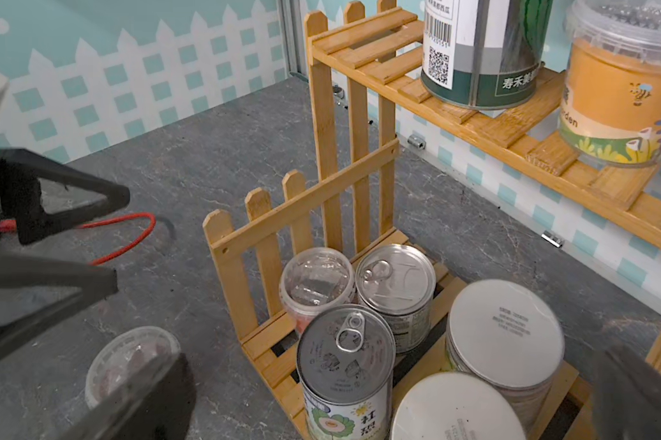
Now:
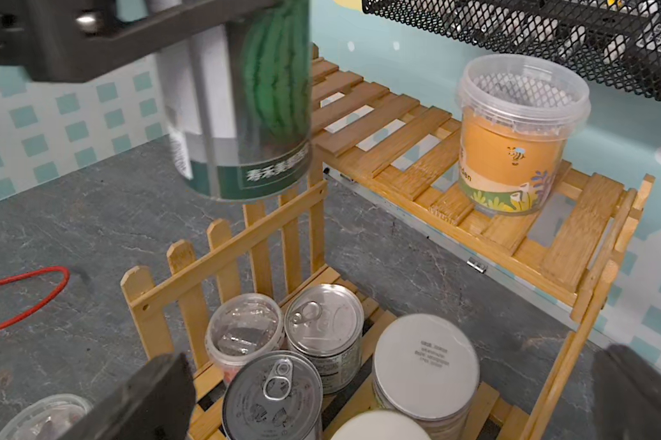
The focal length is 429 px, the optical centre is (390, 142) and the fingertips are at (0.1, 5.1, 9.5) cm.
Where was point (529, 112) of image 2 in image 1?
out of view
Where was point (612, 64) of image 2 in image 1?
out of view
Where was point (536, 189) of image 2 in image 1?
[659, 137]
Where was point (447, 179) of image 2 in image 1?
[545, 128]
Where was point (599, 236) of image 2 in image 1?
out of view
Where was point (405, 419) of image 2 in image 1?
[483, 384]
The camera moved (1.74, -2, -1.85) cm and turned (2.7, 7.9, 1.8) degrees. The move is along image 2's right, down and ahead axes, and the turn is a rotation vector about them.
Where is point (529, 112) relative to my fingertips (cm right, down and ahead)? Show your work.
Same point in image 1: out of view, so can't triangulate
Depth by eye ≈ 20.5 cm
Right of the camera = (x - centre x) × depth / focal length = (529 - 390) × 20.5 / 429 = 6.6 cm
Down from the camera = (y - centre y) × depth / focal length = (112 - 142) × 20.5 / 429 = -1.4 cm
Offset = (right, down, depth) - fingertips = (6.6, -1.4, 20.5) - (0.1, 5.1, 9.5) = (6.5, -6.5, 11.0) cm
Between the fingers? no
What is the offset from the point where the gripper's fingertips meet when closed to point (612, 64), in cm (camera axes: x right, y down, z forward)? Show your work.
Same point in image 1: out of view, so can't triangulate
Depth by eye ≈ 28.4 cm
Right of the camera ≈ 14.8 cm
Down from the camera ≈ -4.8 cm
Offset = (right, down, depth) - fingertips = (14.8, -4.8, 28.4) - (0.1, 5.1, 9.5) = (14.7, -9.9, 18.9) cm
Between the fingers? no
